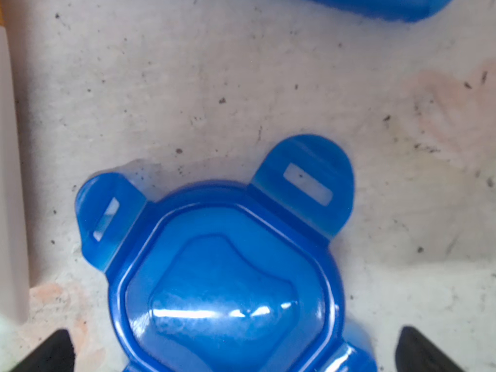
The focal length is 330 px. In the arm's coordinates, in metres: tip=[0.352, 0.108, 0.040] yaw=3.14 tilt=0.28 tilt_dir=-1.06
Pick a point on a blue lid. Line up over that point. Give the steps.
Blue lid: at (225, 284)
Where the gripper would land: (243, 292)
Gap right in the picture: about -0.007 m
Gap up in the picture: about 0.002 m
Picture right, in the arm's axes = (cos(yaw), sin(yaw)) = (cos(3.14), sin(3.14)) = (-1.000, 0.002)
Picture up, in the arm's axes = (-sin(yaw), cos(yaw)) = (-0.002, -1.000)
Move = gap right * picture right + gap up * picture up = -0.007 * (-1.000, 0.002) + 0.002 * (-0.002, -1.000) = (0.007, -0.002) m
Goal = tip + move = (0.352, 0.108) + (0.007, -0.002) = (0.359, 0.106) m
Length of the move = sqrt(0.007^2 + (-0.002)^2) = 0.007 m
Already lined up (within 0.02 m)? 0.007 < 0.02, so yes
